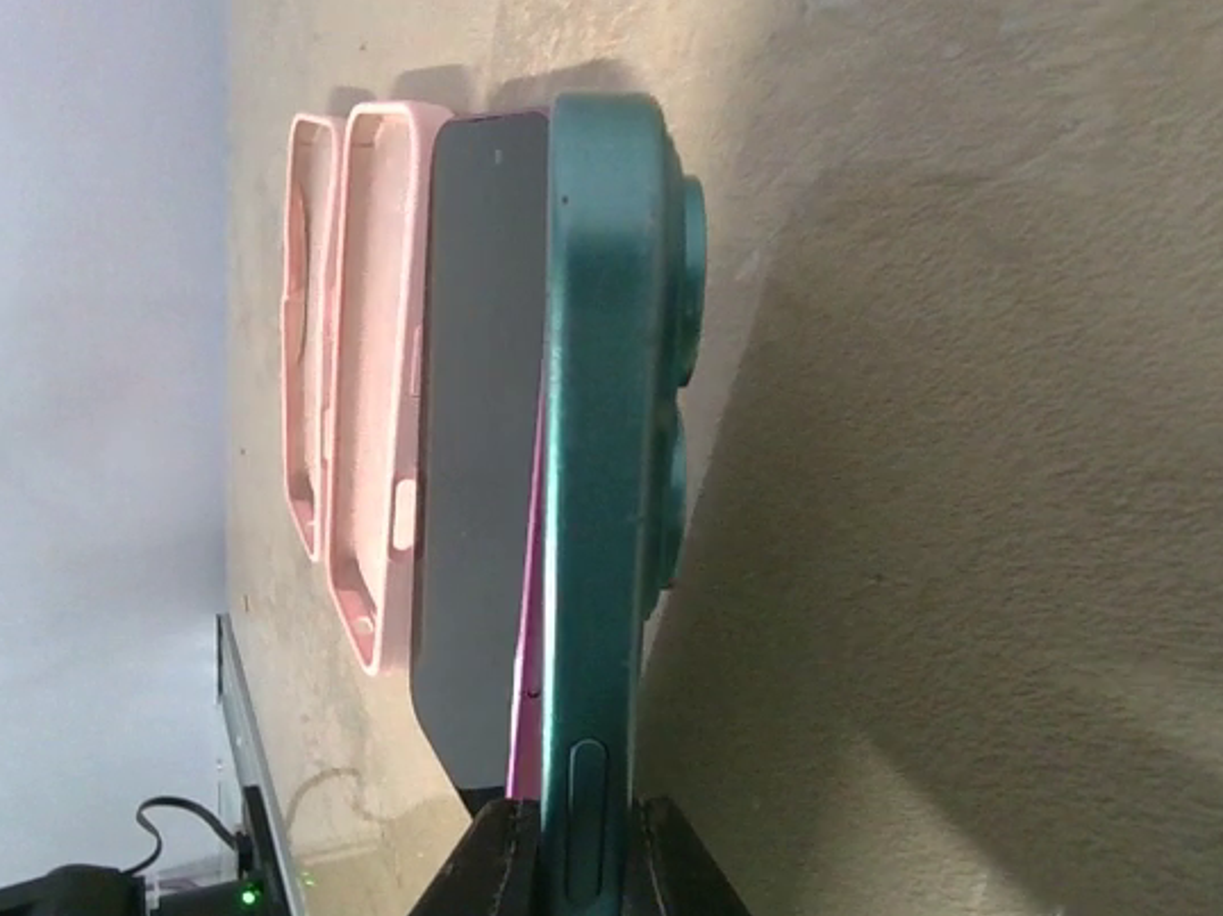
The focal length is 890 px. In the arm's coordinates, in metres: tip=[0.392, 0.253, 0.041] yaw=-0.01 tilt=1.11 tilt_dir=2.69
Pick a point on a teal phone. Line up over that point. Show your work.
Teal phone: at (626, 212)
Spot straight below the gripper: (811, 796)
Error right in the picture ≈ 0.028 m (as if seen from straight overhead; perspective puts the point's pixel left of the landing spot)
Error up in the picture ≈ 0.058 m
Picture right, in the arm's axes = (cos(yaw), sin(yaw)) = (cos(-0.01), sin(-0.01)) = (1.000, -0.010)
Picture up, in the arm's axes = (-sin(yaw), cos(yaw)) = (0.010, 1.000)
Move = error right · picture right + error up · picture up = 0.028 · (1.000, -0.010) + 0.058 · (0.010, 1.000) = (0.029, 0.058) m
Target = tip + move = (0.392, 0.253) + (0.029, 0.058) = (0.421, 0.311) m
Distance to move = √(0.029² + 0.058²) = 0.065 m
Lined up before moving (within 0.02 m)? 0.065 ≥ 0.02, so no
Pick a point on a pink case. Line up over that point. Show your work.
Pink case: at (296, 314)
Spot straight below the gripper: (811, 796)
Error right in the picture ≈ -0.283 m
Error up in the picture ≈ 0.104 m
Picture right, in the arm's axes = (cos(yaw), sin(yaw)) = (cos(-0.01), sin(-0.01)) = (1.000, -0.010)
Picture up, in the arm's axes = (-sin(yaw), cos(yaw)) = (0.010, 1.000)
Move = error right · picture right + error up · picture up = -0.283 · (1.000, -0.010) + 0.104 · (0.010, 1.000) = (-0.282, 0.107) m
Target = tip + move = (0.392, 0.253) + (-0.282, 0.107) = (0.110, 0.360) m
Distance to move = √((-0.282)² + 0.107²) = 0.302 m
Lined up before moving (within 0.02 m)? 0.302 ≥ 0.02, so no
